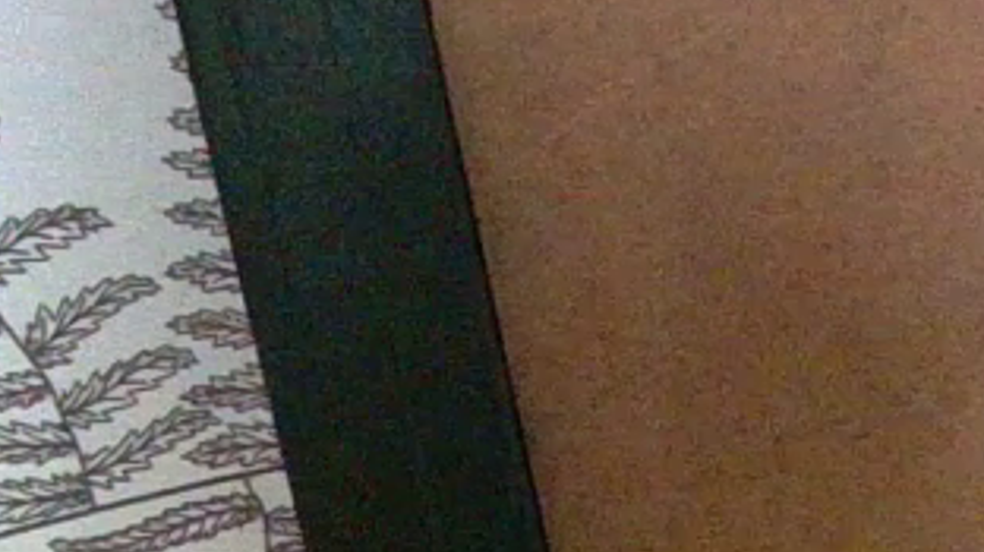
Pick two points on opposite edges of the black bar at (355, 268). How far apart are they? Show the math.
Real size ≈ 1.6 cm
Edges: (243, 295), (476, 239)
Apparent size = √((476 − 243)² + (295 − 239)²) = 240 px
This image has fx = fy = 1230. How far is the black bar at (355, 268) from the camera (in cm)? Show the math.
Depth = focal length × real size / apparent size = 1230 × 1.6 / 240 = 8.2 cm
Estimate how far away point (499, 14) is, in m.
0.090
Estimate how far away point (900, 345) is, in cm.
9.4
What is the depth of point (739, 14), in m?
0.091
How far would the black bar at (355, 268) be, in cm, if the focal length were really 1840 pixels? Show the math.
Depth = focal length × real size / apparent size = 1840 × 1.6 / 240 = 12.3 cm
